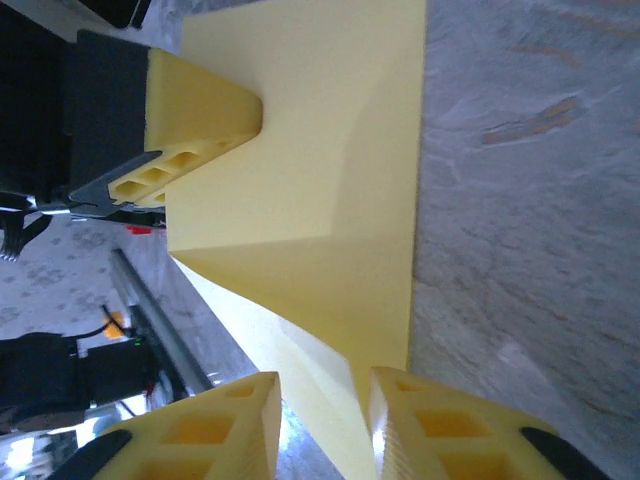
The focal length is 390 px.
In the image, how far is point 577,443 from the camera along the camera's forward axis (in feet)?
0.297

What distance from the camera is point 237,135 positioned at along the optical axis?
14.1 centimetres

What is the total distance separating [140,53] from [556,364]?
0.496ft

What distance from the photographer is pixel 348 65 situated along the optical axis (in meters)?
0.134

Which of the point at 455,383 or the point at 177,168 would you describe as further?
the point at 177,168

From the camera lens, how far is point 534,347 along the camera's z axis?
0.097 metres

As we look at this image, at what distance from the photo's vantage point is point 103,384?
1.295ft

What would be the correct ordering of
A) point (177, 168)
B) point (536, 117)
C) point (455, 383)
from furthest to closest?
point (177, 168)
point (455, 383)
point (536, 117)

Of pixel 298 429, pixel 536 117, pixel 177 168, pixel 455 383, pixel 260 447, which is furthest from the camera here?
pixel 298 429

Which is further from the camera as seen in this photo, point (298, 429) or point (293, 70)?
point (298, 429)

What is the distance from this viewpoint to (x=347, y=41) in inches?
5.28

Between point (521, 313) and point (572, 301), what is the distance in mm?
13

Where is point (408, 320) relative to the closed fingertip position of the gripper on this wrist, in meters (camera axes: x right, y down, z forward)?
(0.028, -0.009, 0.037)

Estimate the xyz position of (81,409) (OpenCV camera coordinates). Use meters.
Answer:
(-0.233, 0.164, 0.375)

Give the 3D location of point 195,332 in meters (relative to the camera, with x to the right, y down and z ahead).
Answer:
(-0.103, 0.075, 0.319)

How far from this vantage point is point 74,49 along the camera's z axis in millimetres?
138

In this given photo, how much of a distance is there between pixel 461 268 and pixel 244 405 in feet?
0.234

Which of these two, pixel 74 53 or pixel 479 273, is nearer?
pixel 479 273

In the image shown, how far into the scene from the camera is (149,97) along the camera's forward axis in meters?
0.125

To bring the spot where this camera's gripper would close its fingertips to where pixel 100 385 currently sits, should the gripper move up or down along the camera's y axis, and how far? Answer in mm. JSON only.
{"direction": "down", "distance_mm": 112}

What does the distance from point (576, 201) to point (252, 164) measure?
0.359 ft

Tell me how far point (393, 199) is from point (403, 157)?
1.4 centimetres

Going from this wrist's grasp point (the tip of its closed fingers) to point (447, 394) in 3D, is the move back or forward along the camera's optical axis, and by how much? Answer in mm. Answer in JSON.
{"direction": "back", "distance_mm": 18}

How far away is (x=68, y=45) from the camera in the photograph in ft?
0.467

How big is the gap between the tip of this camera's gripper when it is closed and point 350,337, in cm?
5.2

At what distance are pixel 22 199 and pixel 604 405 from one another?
19.2 cm

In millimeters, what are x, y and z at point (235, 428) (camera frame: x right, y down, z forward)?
(-14, 32, 65)
